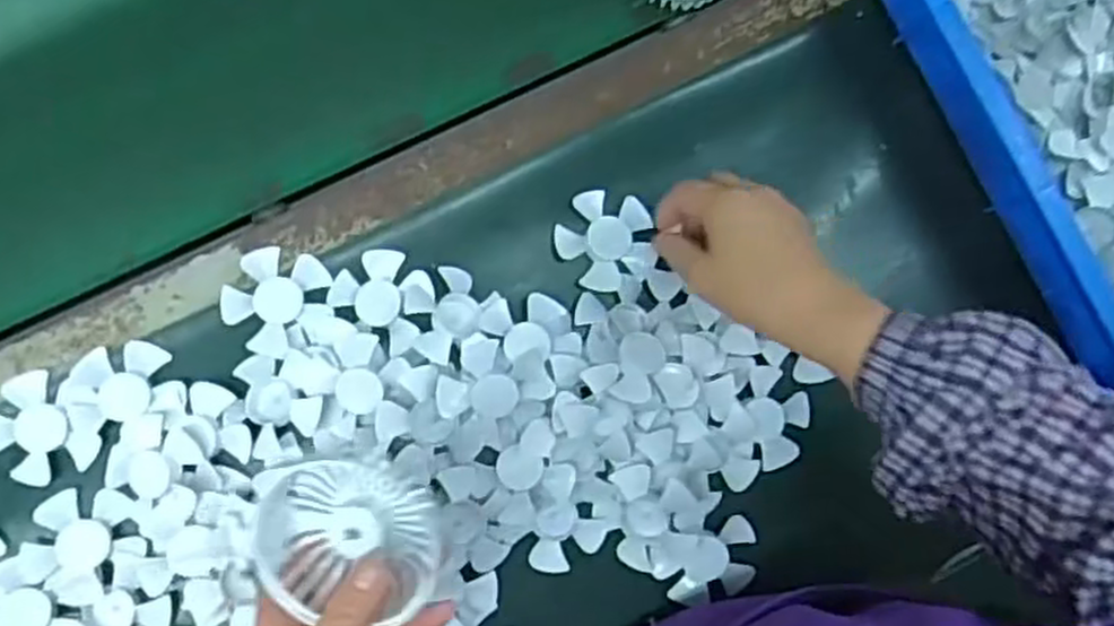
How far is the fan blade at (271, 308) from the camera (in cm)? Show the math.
Edge pixels: (311, 255), (248, 348)
Real size: about 7.7 cm
Size in the image = sqrt((311 - 248)^2 + (348 - 255)^2) = 112 px
Focal length: about 880 px
Depth = focal length * real size / size in the image = 880 * 7.7 / 112 = 60.5 cm
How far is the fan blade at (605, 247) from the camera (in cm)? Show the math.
Edge pixels: (557, 255), (654, 255)
Real size: about 7.0 cm
Size in the image = 654 - 557 = 97 px
Depth = focal length * real size / size in the image = 880 * 7.0 / 97 = 63.5 cm
